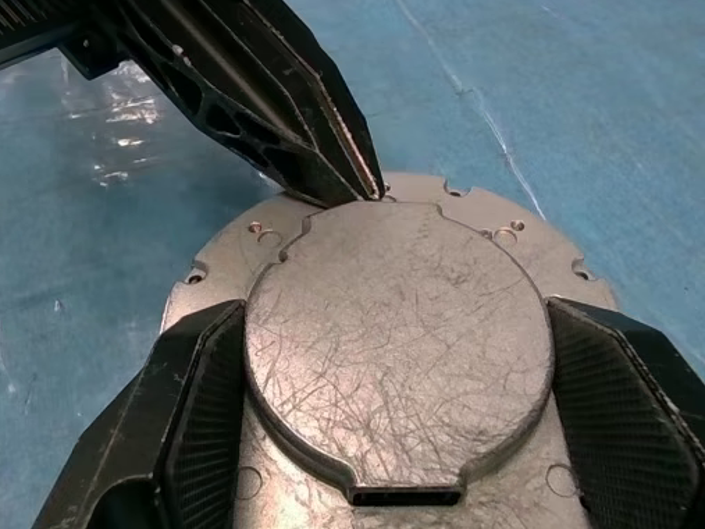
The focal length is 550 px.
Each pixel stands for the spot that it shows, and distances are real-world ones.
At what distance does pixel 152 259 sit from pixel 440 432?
0.323 ft

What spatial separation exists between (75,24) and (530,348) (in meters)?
0.113

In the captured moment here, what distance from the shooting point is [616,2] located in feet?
0.768

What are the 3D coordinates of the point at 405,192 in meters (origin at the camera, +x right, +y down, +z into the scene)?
(0.012, -0.016, 0.125)

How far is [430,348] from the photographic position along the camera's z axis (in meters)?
0.092

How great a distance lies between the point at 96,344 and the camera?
0.134 metres

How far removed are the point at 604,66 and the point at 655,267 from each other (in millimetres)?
90

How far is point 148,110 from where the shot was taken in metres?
0.184

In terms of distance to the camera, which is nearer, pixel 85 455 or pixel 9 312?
pixel 85 455

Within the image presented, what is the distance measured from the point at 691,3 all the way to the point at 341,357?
0.784 ft

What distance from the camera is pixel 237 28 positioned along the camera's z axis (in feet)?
0.354

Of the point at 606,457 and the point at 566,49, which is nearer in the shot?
the point at 606,457

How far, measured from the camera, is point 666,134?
19.0 centimetres

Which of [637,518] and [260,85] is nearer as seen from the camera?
[637,518]

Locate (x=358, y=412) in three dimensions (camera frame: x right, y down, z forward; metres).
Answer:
(0.001, 0.023, 0.084)

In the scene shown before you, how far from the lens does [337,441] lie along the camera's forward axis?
0.081m

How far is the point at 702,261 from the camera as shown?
162 millimetres

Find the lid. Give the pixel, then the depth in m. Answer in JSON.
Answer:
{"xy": [395, 334], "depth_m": 0.093}
